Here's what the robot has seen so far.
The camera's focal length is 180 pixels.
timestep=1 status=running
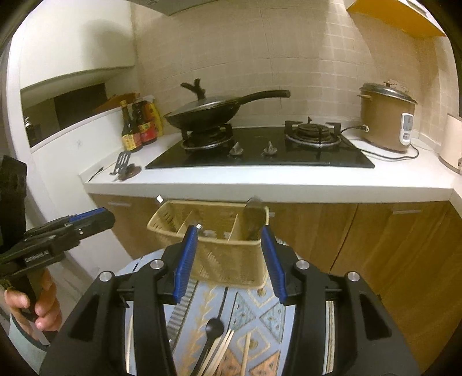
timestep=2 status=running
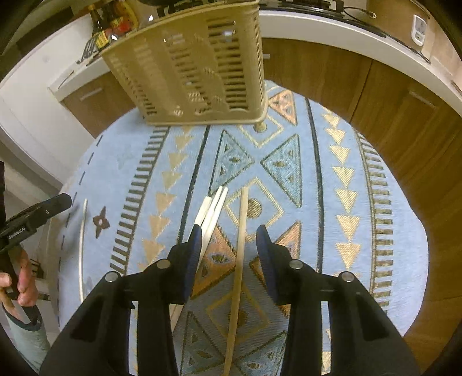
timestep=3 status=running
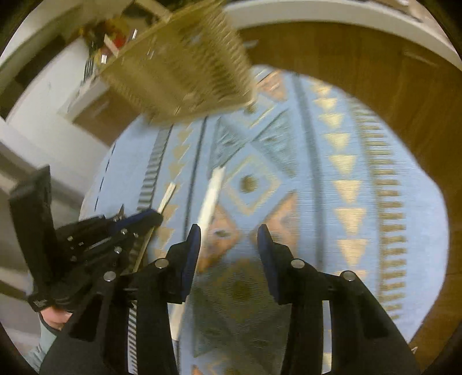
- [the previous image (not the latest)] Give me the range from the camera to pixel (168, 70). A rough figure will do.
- 15 centimetres
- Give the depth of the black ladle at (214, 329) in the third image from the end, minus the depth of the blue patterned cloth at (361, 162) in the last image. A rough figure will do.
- 8 centimetres
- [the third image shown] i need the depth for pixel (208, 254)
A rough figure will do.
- 17 centimetres
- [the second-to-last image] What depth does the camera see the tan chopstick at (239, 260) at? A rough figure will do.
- 15 centimetres
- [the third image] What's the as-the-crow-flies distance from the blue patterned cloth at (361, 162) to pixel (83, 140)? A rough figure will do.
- 92 centimetres
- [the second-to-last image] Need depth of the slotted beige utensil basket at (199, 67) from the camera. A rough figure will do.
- 15 centimetres
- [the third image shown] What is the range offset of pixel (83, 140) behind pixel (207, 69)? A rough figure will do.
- 40 centimetres
